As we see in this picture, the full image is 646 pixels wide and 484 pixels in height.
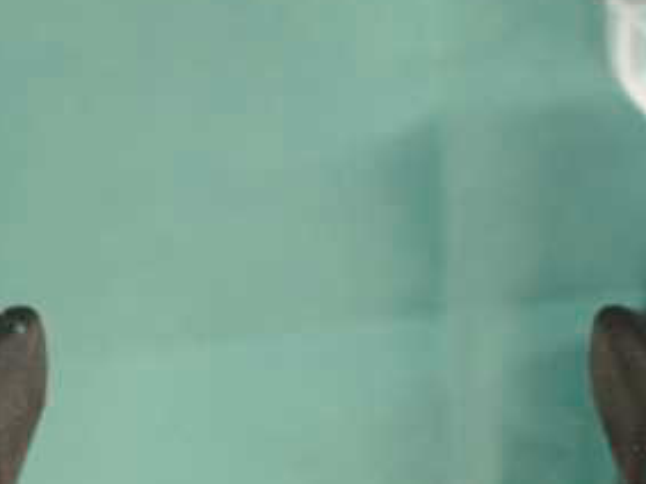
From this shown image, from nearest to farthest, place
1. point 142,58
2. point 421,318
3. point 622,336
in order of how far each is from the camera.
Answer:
1. point 622,336
2. point 142,58
3. point 421,318

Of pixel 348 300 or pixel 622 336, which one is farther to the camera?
pixel 348 300

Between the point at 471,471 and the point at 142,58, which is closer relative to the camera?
the point at 142,58

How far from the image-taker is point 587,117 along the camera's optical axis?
1.358ft

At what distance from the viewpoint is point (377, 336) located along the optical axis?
0.433m

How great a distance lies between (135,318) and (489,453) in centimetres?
11.9

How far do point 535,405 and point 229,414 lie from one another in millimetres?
94

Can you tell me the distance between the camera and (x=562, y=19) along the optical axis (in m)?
0.402

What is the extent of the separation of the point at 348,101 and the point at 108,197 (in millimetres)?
72

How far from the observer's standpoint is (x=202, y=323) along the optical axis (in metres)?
0.426

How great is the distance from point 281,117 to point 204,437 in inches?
4.09

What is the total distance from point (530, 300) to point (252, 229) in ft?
0.283

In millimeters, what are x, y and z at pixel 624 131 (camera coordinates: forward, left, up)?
(416, -86, 31)

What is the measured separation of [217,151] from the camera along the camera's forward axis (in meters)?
0.406

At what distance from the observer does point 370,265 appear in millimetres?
424

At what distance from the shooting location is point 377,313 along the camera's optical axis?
430 mm

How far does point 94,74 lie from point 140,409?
0.342 feet

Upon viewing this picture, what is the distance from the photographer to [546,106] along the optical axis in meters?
0.411

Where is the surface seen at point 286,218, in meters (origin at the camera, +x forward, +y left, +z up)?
(0.416, 0.010, 0.007)

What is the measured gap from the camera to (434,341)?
0.435 metres

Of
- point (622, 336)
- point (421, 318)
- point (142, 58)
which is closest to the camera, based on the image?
point (622, 336)

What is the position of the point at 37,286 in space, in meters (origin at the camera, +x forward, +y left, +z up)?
(0.417, 0.082, -0.013)

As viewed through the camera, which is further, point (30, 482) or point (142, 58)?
point (30, 482)
